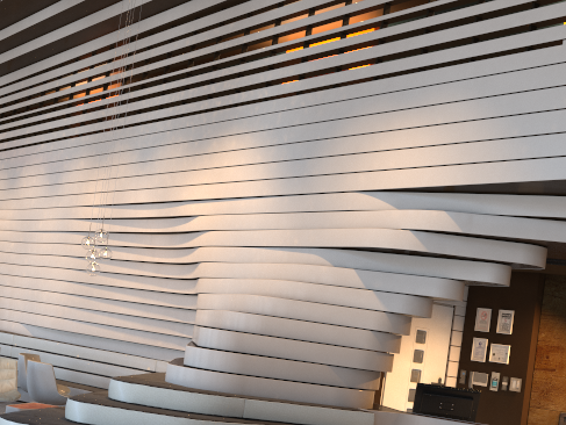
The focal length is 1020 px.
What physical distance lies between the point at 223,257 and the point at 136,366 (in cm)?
313

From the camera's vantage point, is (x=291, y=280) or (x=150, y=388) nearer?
(x=150, y=388)

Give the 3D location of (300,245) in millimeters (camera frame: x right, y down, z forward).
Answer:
(164, 326, 10079)

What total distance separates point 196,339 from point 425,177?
8.35 feet

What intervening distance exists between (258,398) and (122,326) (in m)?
5.59

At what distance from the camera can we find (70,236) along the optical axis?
1461 centimetres

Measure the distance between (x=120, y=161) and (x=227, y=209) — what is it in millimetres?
2818

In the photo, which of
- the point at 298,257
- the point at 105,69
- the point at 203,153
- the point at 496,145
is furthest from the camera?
the point at 105,69

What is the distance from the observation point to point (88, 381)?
14010 millimetres

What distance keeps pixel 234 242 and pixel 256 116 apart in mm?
1380

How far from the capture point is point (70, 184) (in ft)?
48.6

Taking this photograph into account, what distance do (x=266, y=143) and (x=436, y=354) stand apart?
3.22 metres

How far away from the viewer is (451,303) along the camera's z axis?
12.1 metres

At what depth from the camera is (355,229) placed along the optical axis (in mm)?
9422

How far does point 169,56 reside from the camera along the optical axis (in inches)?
524

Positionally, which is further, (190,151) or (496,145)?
(190,151)

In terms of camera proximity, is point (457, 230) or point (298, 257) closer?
point (457, 230)

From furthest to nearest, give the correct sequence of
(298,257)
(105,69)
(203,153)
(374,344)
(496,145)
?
(105,69), (203,153), (298,257), (374,344), (496,145)

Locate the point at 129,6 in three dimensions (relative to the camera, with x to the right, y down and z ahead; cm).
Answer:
(-201, -270, 1348)

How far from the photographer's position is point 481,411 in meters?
11.8

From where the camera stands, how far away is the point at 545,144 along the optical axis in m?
8.02

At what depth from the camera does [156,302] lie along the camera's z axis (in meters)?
13.3

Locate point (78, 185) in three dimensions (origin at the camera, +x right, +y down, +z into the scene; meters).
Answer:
(-2.94, -0.40, 14.59)
